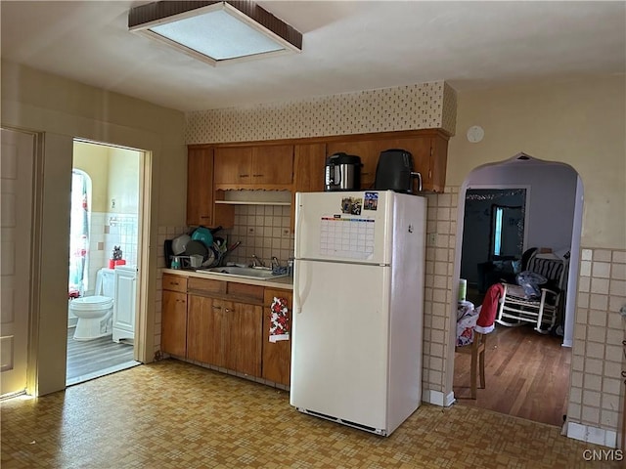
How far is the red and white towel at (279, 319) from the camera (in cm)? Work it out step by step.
Opposite edges: (281, 298), (278, 341)
Physical size ≈ 33.4 cm
Size in pixels = sqrt((281 - 278)^2 + (341 - 298)^2) = 43 px
Focal length ≈ 460 px
Depth = focal length * physical size / size in pixels = 460 * 33.4 / 43 = 357.3 cm
